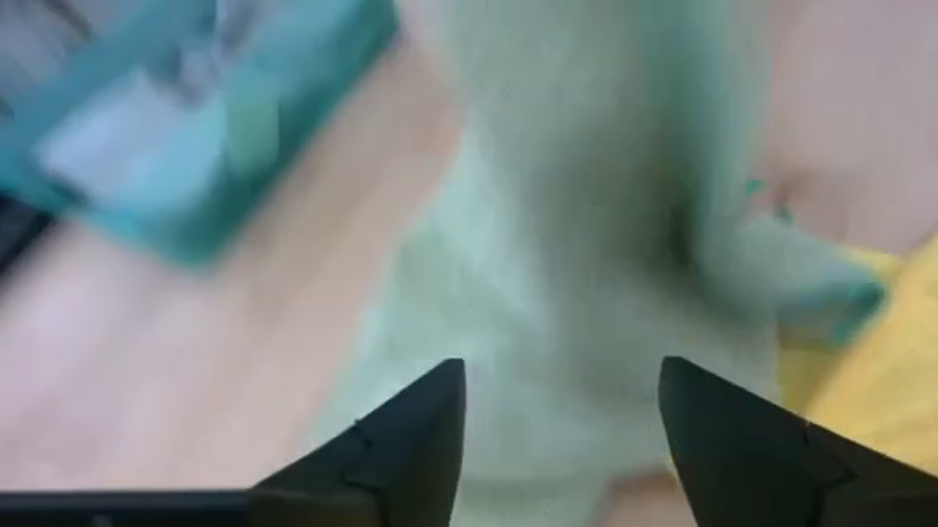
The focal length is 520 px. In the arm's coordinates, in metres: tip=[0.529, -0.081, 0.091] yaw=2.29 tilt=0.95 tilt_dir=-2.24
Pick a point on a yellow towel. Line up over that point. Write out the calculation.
Yellow towel: at (922, 392)
Going straight down, the gripper lands at: (610, 482)
Error right in the image ≈ 0.095 m
Error up in the image ≈ 0.014 m
Image right, in the arm's axes = (cos(yaw), sin(yaw)) = (cos(2.29), sin(2.29)) = (-0.659, 0.752)
Image up, in the arm's axes = (-sin(yaw), cos(yaw)) = (-0.752, -0.659)
Move = error right × image right + error up × image up = 0.095 × (-0.659, 0.752) + 0.014 × (-0.752, -0.659) = (-0.073, 0.062) m
Target = tip + move = (0.529, -0.081) + (-0.073, 0.062) = (0.456, -0.019) m
Distance to move = √((-0.073)² + 0.062²) = 0.096 m
Already lined up (within 0.02 m)? 0.096 ≥ 0.02, so no
